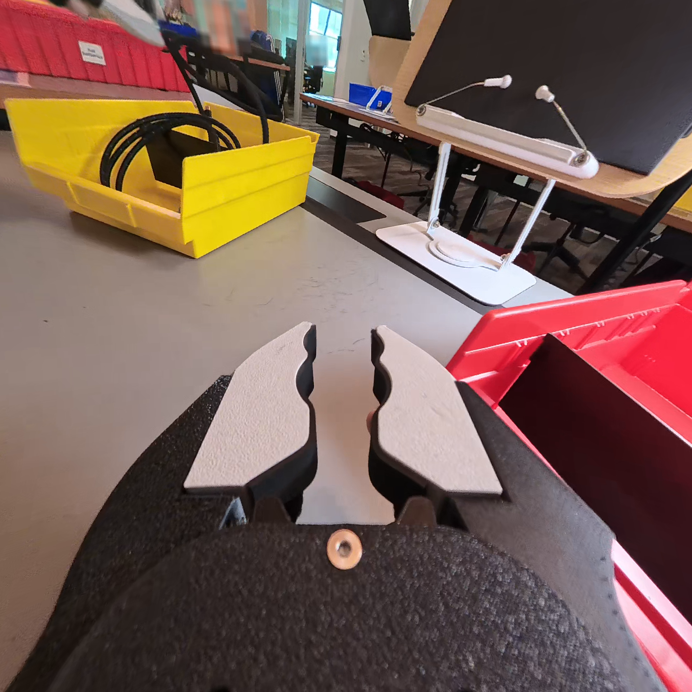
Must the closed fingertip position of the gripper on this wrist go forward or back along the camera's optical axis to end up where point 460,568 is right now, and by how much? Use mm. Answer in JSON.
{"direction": "back", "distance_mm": 97}

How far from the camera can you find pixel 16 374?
7.56 inches

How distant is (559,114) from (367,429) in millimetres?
362

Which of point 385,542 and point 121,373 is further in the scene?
point 121,373

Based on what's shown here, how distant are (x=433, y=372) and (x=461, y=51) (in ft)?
1.444

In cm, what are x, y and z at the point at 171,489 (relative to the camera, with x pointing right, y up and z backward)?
(-3.7, -3.0, -6.1)

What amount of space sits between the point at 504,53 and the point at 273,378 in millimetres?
441

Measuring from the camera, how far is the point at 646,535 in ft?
0.533

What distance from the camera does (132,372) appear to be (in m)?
0.209

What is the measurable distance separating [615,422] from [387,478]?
170 millimetres

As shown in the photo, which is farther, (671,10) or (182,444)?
(671,10)

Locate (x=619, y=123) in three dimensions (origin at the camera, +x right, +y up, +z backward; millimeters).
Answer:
(251, 205, -267)

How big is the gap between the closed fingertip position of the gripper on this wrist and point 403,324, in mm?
177

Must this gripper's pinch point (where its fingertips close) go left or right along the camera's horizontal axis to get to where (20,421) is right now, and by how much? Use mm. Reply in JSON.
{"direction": "left", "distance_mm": 192}

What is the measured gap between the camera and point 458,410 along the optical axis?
0.083 m

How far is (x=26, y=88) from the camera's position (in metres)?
0.497

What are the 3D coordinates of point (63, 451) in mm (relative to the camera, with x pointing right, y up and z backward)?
(-160, -59, -164)

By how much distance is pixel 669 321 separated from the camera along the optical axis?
28.2cm

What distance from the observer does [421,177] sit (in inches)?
154.65

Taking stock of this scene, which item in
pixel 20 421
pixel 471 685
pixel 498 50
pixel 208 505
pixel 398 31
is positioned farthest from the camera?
pixel 398 31

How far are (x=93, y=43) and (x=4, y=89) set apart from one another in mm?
258

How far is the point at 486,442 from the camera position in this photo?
2.90 inches

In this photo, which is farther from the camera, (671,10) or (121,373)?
(671,10)

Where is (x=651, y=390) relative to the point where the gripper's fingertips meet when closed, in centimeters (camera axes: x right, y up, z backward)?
(31.3, -5.4, -15.3)

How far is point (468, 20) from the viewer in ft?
1.094

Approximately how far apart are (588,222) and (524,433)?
1.510 metres

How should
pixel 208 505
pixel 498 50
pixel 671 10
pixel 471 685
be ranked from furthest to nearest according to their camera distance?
1. pixel 498 50
2. pixel 671 10
3. pixel 208 505
4. pixel 471 685
